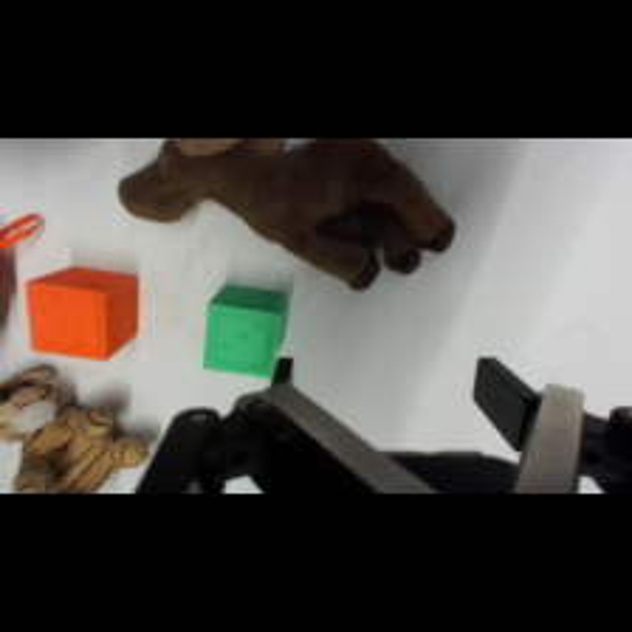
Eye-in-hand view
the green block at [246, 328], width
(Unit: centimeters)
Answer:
5.3 centimeters
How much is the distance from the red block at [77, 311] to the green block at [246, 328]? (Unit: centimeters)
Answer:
12.1 centimeters
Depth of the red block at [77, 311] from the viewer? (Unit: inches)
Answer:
9.7 inches
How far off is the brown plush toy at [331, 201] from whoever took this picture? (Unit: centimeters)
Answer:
22.7 centimeters
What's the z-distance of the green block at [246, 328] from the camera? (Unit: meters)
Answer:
0.257 meters
